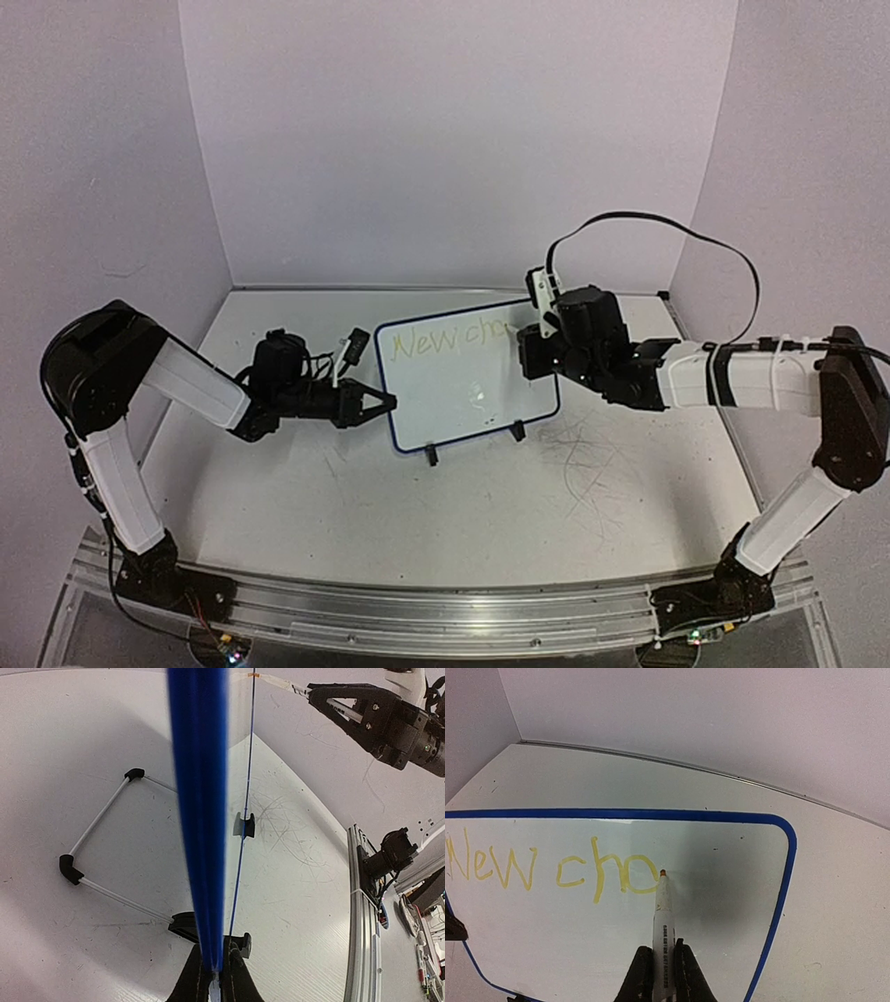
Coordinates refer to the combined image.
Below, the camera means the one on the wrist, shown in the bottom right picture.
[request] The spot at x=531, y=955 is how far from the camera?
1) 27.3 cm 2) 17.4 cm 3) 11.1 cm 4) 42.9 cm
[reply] 2)
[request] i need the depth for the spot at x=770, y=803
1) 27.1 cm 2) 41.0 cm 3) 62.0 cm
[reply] 2)
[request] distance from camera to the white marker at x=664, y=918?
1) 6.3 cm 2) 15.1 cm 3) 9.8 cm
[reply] 3)
